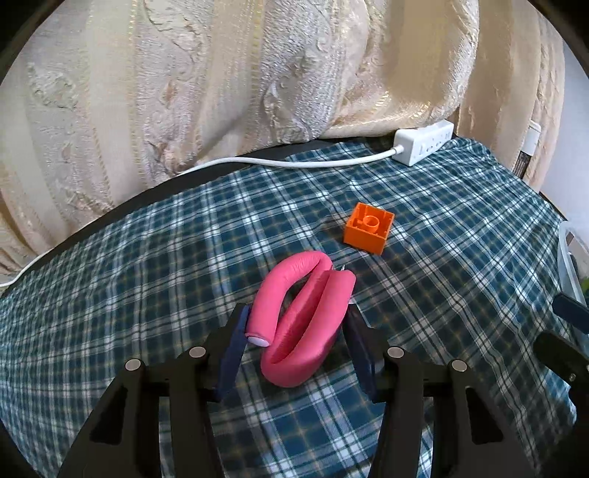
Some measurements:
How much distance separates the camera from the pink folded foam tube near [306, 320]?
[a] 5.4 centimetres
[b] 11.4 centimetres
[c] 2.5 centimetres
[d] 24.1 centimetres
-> b
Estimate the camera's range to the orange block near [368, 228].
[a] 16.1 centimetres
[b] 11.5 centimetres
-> a
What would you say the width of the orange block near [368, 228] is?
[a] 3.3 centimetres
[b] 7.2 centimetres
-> a
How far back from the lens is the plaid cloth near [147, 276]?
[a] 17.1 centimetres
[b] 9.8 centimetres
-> a
